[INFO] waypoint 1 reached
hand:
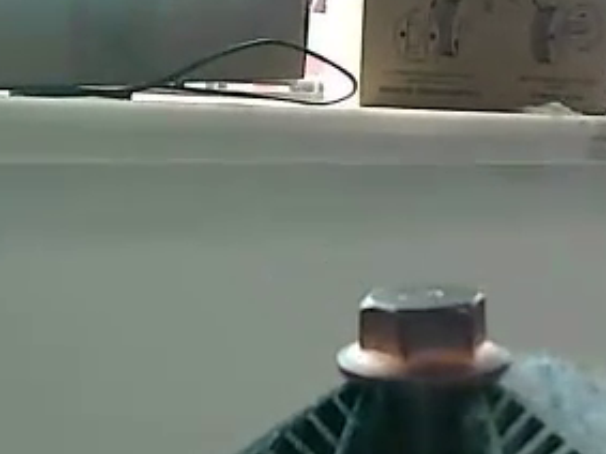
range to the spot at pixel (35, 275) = 0.474 m
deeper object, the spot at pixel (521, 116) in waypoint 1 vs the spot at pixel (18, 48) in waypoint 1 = the spot at pixel (521, 116) in waypoint 1
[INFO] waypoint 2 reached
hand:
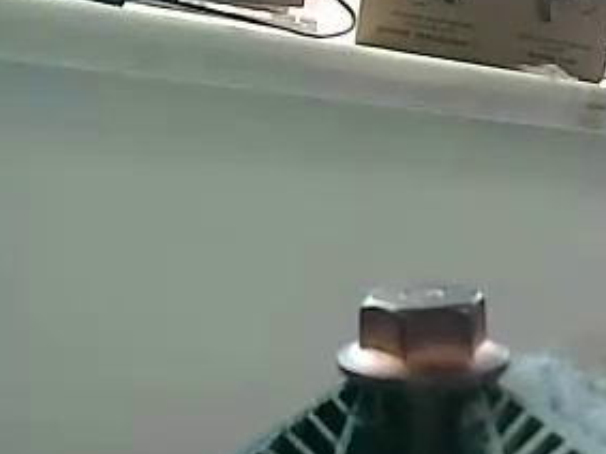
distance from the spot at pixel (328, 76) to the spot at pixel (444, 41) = 0.130 m
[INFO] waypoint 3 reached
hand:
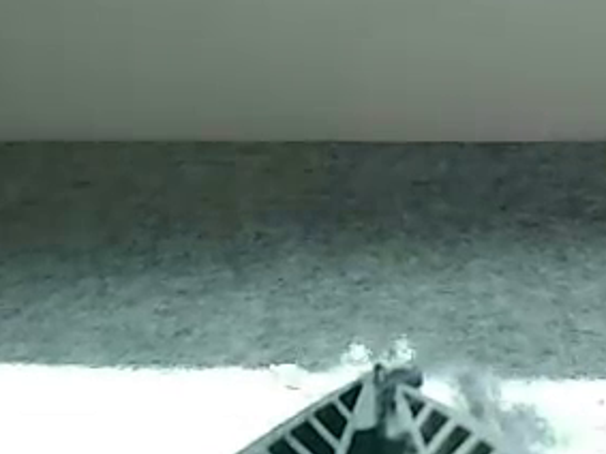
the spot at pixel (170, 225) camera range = 0.439 m
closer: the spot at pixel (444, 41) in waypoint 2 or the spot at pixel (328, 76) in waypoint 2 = the spot at pixel (328, 76) in waypoint 2
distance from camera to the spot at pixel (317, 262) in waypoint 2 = 0.538 m
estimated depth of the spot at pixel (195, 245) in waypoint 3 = 0.423 m
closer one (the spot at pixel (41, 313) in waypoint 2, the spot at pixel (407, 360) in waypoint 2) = the spot at pixel (407, 360) in waypoint 2
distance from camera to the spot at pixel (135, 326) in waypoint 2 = 0.506 m
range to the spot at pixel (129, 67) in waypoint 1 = 0.472 m
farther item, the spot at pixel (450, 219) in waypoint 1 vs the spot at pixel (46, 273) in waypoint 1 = the spot at pixel (450, 219) in waypoint 1
